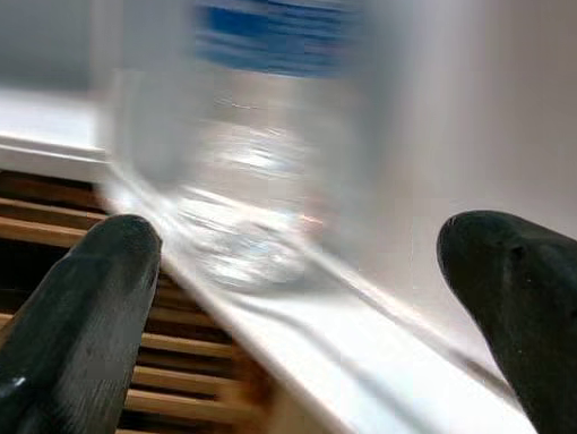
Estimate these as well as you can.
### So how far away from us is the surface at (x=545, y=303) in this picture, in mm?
71

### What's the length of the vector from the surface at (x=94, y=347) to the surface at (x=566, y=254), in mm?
72

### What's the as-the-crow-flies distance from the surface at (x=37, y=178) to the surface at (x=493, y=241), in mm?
403

